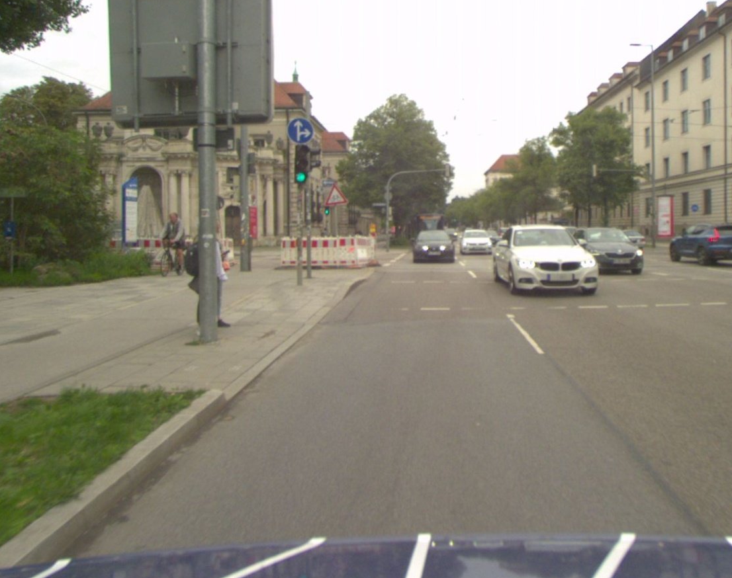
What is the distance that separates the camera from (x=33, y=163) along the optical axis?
15091 mm

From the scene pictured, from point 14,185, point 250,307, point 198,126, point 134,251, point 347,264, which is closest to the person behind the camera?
point 198,126

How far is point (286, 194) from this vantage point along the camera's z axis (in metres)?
54.5

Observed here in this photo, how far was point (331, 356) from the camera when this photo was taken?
7848mm

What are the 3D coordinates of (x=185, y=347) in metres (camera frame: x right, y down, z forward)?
(-2.37, 0.76, 8.52)

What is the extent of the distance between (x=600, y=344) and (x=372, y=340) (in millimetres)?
3167

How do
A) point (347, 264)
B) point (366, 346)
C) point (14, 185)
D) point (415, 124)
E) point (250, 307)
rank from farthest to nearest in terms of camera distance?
1. point (415, 124)
2. point (347, 264)
3. point (14, 185)
4. point (250, 307)
5. point (366, 346)

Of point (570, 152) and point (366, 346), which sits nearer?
point (366, 346)

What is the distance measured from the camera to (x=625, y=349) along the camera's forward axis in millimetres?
7312

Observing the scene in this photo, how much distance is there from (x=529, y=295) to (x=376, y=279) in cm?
551

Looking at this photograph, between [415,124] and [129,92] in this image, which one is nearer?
[129,92]

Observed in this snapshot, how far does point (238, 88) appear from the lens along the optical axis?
7.81 m

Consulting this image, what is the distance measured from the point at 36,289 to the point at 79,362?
838 centimetres

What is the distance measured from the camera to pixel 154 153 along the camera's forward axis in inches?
1853

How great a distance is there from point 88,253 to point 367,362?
12884 mm

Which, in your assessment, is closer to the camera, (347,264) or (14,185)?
(14,185)

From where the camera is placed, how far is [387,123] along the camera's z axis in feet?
165

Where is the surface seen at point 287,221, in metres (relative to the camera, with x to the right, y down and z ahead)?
(-6.73, -6.20, 54.87)

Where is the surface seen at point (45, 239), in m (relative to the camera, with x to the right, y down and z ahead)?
(-8.49, -1.41, 17.14)

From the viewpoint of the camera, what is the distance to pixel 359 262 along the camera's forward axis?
67.9 ft

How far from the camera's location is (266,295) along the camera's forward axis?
43.6 feet

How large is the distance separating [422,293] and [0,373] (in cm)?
857

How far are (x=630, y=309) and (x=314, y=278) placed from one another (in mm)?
9176
